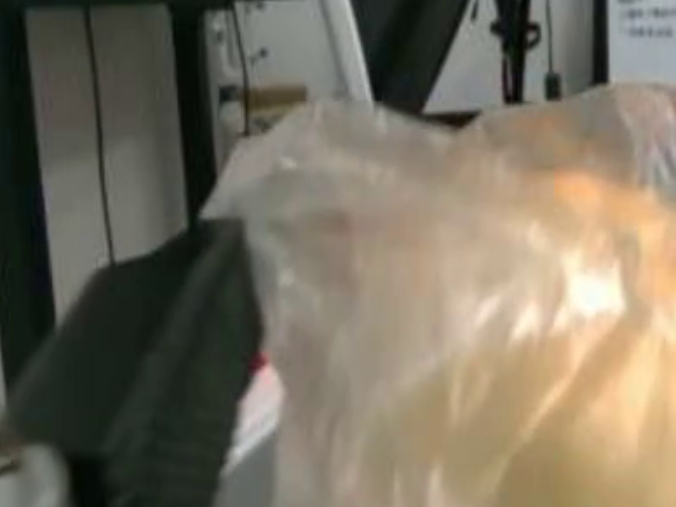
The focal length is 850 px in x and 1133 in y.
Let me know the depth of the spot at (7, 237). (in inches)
It's 34.4 in away.
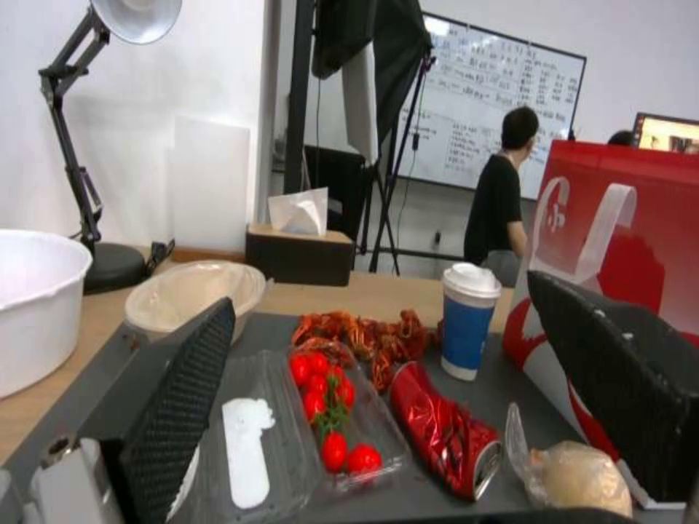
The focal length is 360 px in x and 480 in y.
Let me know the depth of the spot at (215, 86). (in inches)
It's 29.5 in away.
